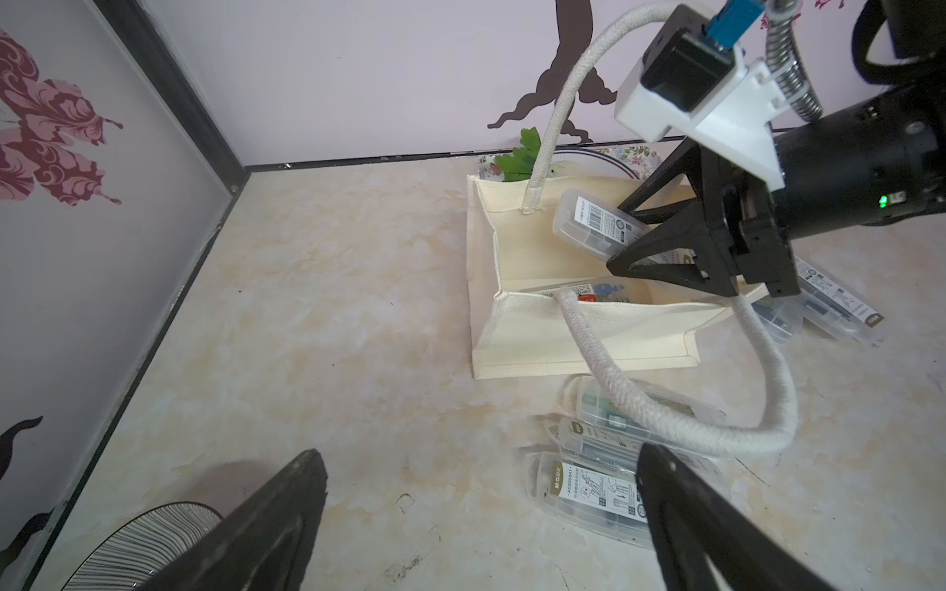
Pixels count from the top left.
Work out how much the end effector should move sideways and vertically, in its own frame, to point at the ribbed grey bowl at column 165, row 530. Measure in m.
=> left: 0.219 meters, down: 0.162 meters
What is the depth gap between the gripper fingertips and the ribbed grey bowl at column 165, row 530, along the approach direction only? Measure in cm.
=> approximately 7.2 centimeters
